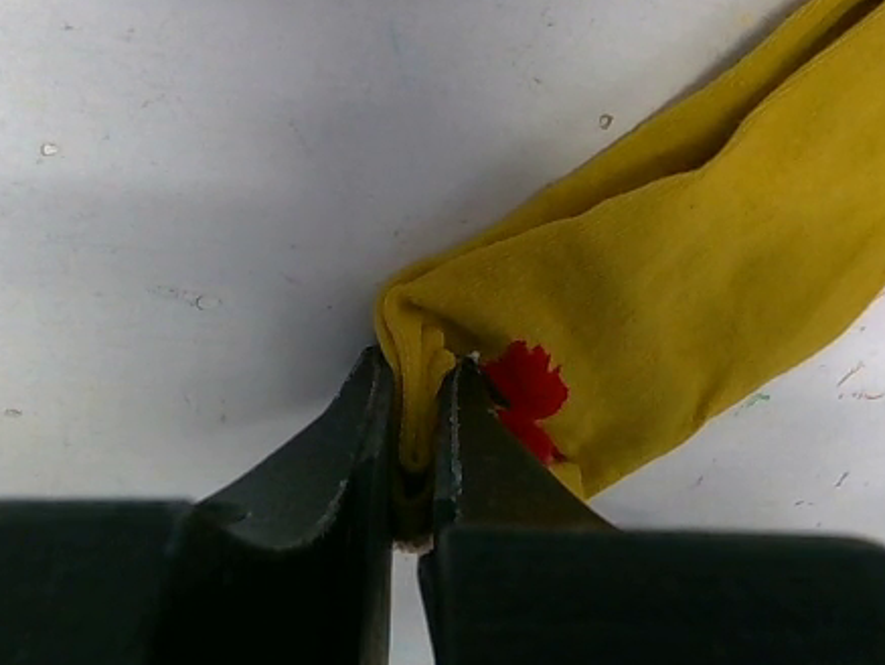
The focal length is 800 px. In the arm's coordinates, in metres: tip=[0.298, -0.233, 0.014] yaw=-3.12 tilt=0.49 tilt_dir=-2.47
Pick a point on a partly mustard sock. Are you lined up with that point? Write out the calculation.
Partly mustard sock: pixel (715, 248)
Going straight down, the gripper lands at: (416, 350)
Gap right in the image ~ 0.056 m
Gap up in the image ~ 0.019 m
Image right, in the arm's axes = (cos(yaw), sin(yaw)) = (cos(-3.12), sin(-3.12)) = (-1.000, -0.022)
Image up, in the arm's axes = (-sin(yaw), cos(yaw)) = (0.022, -1.000)
Move = gap right * image right + gap up * image up = 0.056 * (-1.000, -0.022) + 0.019 * (0.022, -1.000) = (-0.056, -0.020) m
Target = tip + move = (0.298, -0.233) + (-0.056, -0.020) = (0.242, -0.253) m
Length of the move = sqrt((-0.056)**2 + (-0.020)**2) = 0.059 m
Lined up (within 0.02 m)? 0.059 >= 0.02, so no
